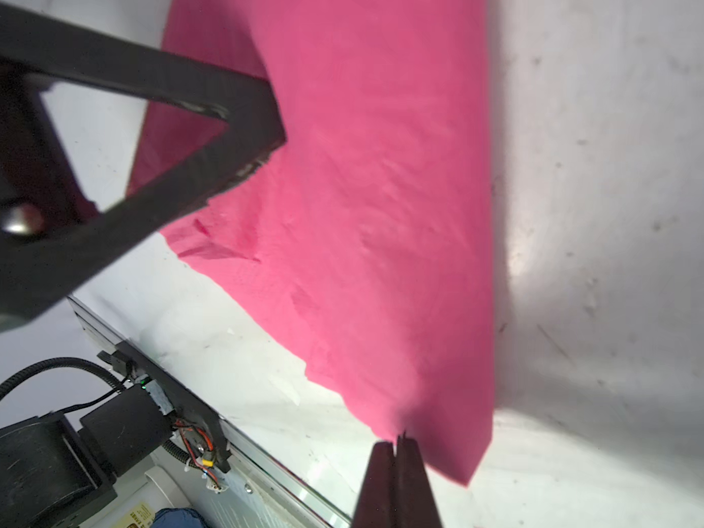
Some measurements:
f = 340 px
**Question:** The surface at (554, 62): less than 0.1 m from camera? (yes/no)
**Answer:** Yes.

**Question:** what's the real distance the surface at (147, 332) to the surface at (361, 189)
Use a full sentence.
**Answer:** The estimated distance from the surface at (361, 189) to the surface at (147, 332) is 0.328 m.

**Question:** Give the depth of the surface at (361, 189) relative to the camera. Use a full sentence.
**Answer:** The camera depth at the surface at (361, 189) is 0.075 m.

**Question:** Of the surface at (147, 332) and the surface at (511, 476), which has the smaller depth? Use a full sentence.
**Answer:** Measured from the camera, the closer of the surface at (147, 332) and the surface at (511, 476) is the surface at (511, 476).

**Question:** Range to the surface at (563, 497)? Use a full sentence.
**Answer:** From where the picture was taken, the surface at (563, 497) is about 0.096 m away.

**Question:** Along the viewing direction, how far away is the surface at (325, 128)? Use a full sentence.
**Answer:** The distance between the lens and the surface at (325, 128) is 0.074 m.

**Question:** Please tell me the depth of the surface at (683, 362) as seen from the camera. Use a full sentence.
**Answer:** Along the camera's viewing axis, the surface at (683, 362) is 0.062 m out.

